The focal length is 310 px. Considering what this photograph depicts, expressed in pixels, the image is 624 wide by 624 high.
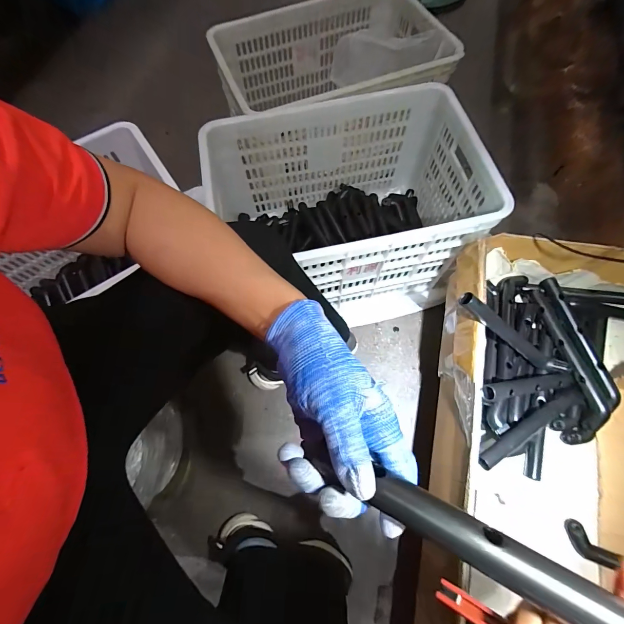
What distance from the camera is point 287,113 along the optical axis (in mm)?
659

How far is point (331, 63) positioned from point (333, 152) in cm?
38.1

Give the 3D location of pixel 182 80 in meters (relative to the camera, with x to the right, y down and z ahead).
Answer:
(-0.421, -0.752, 1.007)

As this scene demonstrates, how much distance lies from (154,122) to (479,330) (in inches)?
48.87

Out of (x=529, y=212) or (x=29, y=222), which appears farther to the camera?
(x=529, y=212)

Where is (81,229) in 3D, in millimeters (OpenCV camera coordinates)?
(-180, -65, 243)

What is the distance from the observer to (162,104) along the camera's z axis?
3.494 ft

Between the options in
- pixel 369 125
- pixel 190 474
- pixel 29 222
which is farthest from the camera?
pixel 369 125

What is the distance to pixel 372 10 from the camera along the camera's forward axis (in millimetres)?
869

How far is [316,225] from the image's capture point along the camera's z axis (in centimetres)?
78.9

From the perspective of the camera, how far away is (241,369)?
0.772 metres

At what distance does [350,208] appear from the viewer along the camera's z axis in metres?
0.769

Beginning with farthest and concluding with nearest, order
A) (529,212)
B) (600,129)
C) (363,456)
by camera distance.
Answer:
(600,129) → (529,212) → (363,456)

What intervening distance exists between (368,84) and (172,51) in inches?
28.45

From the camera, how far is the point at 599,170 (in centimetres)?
96.2

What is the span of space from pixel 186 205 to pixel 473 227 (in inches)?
19.35

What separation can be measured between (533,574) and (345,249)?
1.485ft

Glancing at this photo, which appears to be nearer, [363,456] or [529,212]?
[363,456]

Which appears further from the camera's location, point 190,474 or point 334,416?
point 190,474

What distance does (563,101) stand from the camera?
45.02 inches

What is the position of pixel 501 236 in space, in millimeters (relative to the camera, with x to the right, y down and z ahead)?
(344, -137, 563)

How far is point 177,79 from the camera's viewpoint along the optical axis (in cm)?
101.1

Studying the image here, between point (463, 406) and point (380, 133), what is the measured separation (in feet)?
2.071
